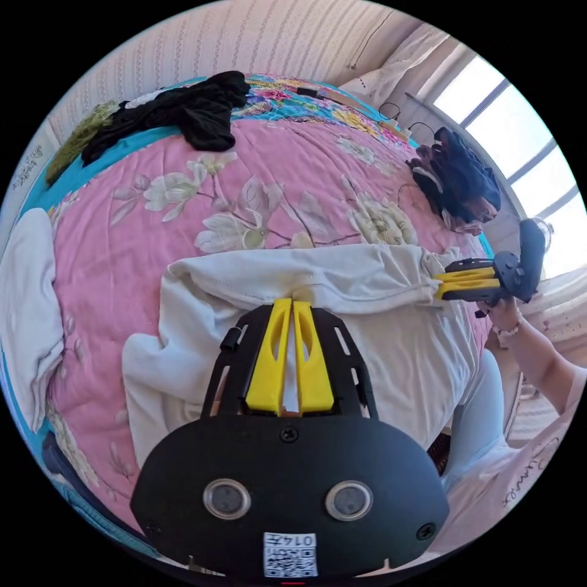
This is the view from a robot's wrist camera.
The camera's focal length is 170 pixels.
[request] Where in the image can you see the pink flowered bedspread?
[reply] (287, 183)
